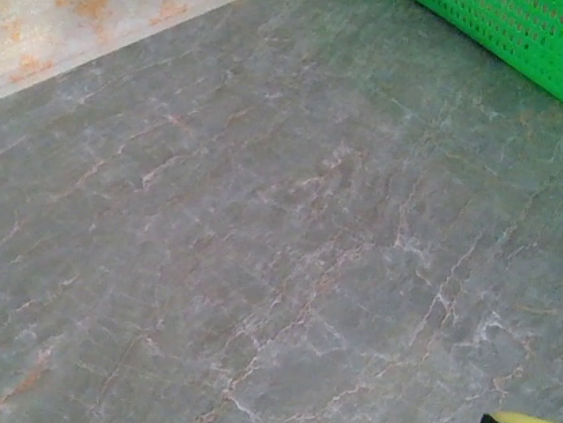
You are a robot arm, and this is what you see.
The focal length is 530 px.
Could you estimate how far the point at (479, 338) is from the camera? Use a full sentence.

In this image, the depth of the point at (479, 338) is roughly 31.1 cm.

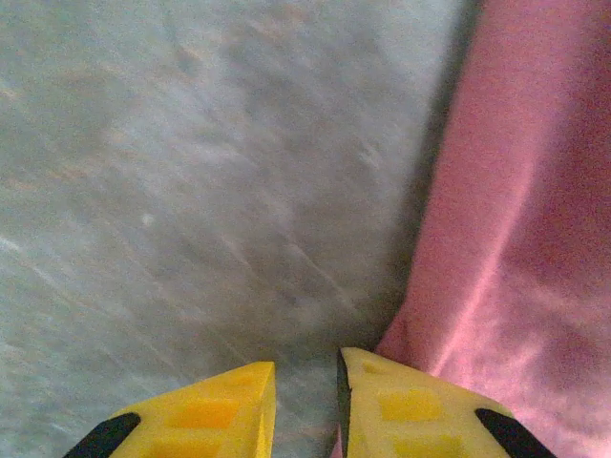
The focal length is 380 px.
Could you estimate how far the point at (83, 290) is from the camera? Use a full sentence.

In this image, the depth of the point at (83, 290) is roughly 8.9 cm.

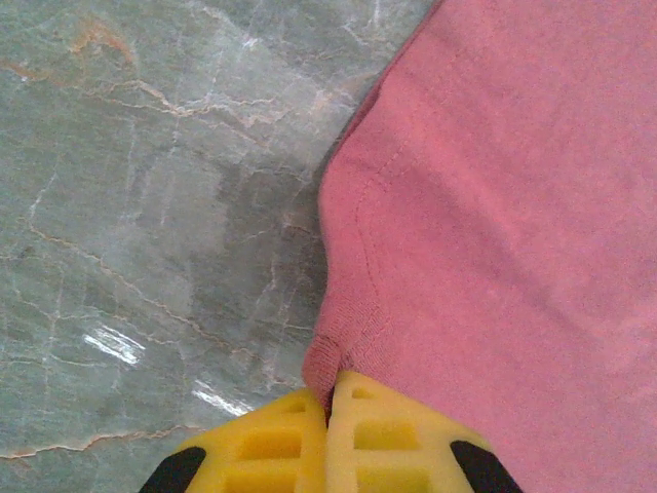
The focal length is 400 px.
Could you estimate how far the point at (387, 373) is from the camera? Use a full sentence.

In this image, the depth of the point at (387, 373) is roughly 13.7 cm.

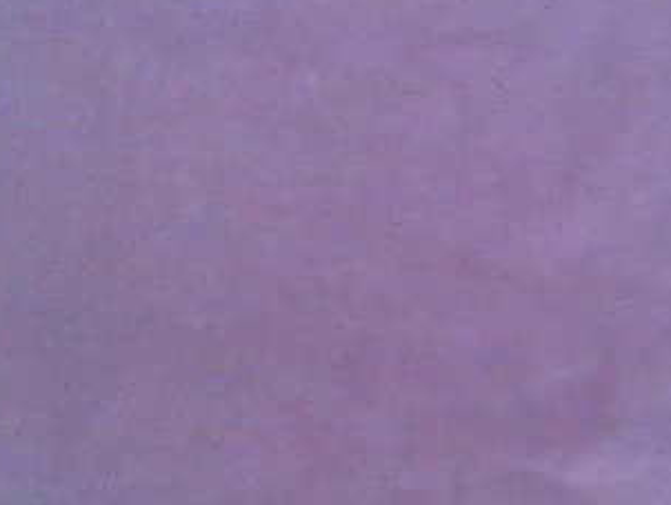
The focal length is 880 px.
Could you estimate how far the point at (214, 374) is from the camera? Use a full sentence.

In this image, the depth of the point at (214, 374) is roughly 17.7 cm.

